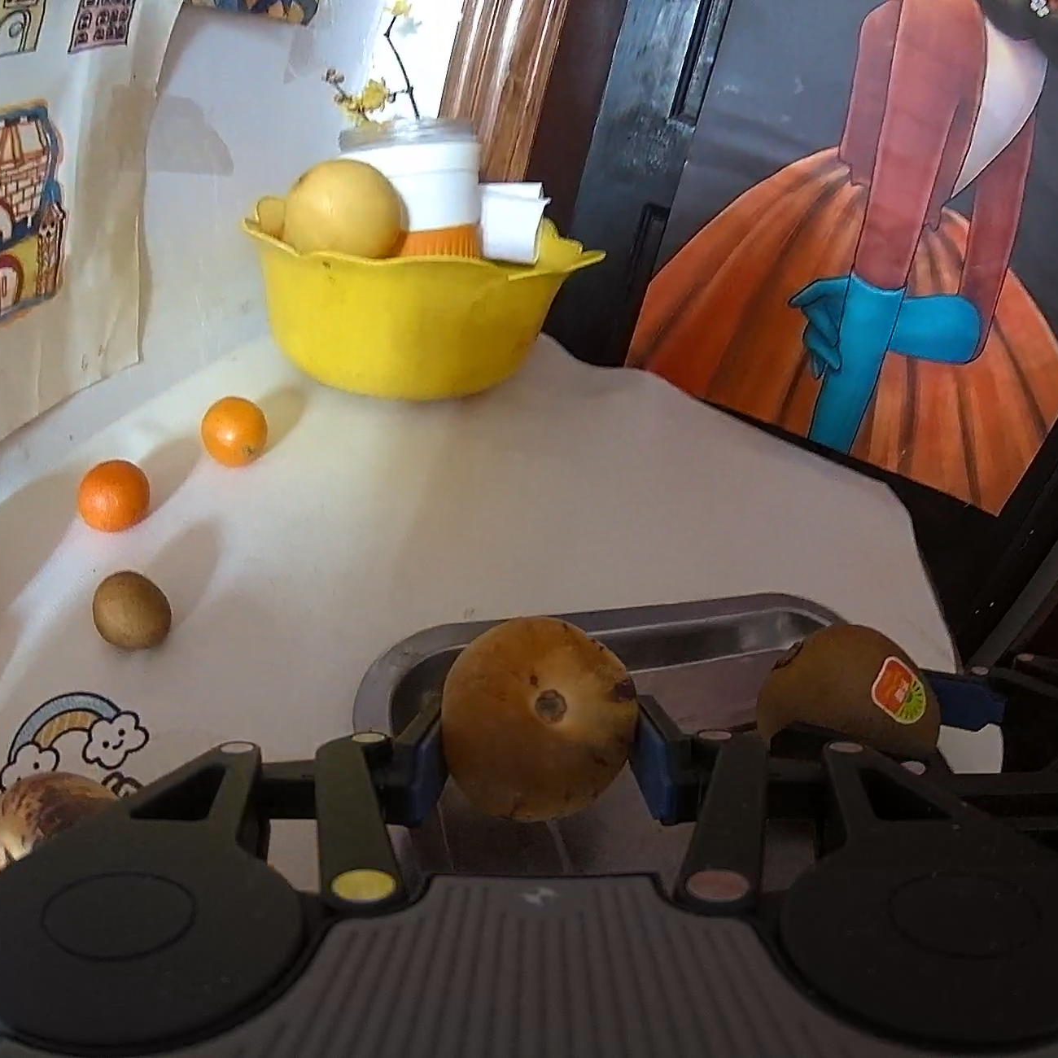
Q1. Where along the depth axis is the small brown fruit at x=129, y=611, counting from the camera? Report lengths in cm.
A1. 16.6cm

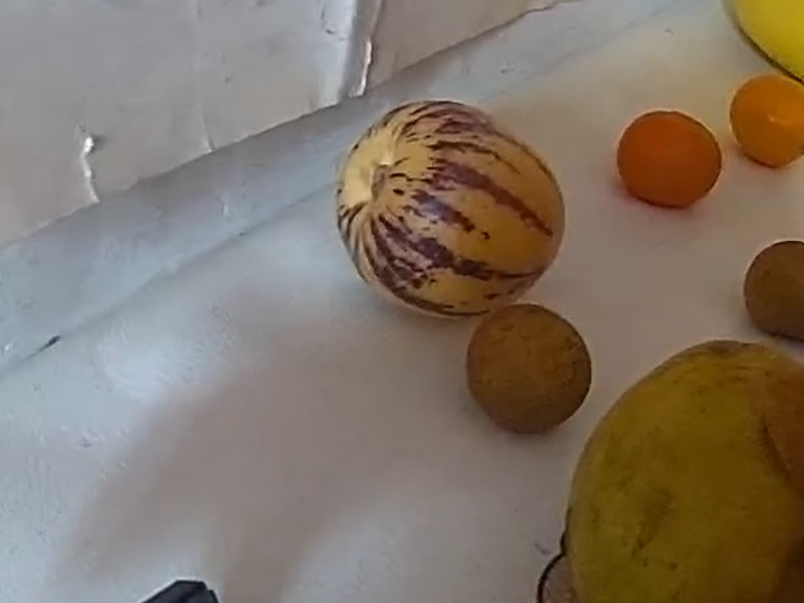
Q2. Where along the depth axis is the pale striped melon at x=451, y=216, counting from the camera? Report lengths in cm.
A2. 21.4cm

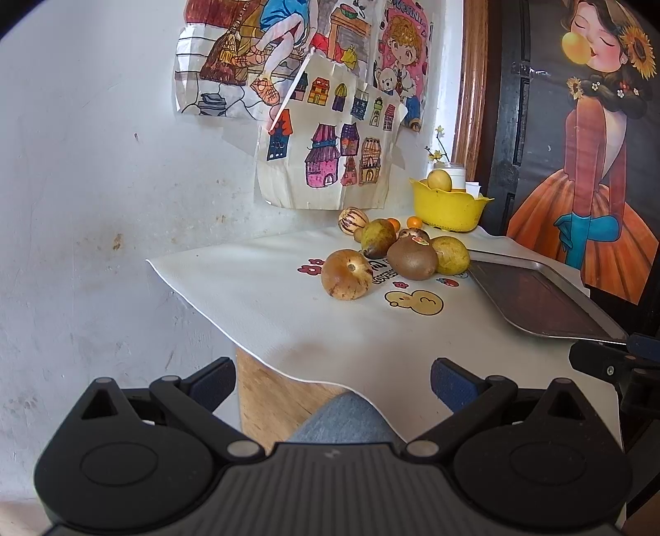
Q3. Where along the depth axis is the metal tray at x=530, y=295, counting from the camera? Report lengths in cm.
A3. 37.5cm

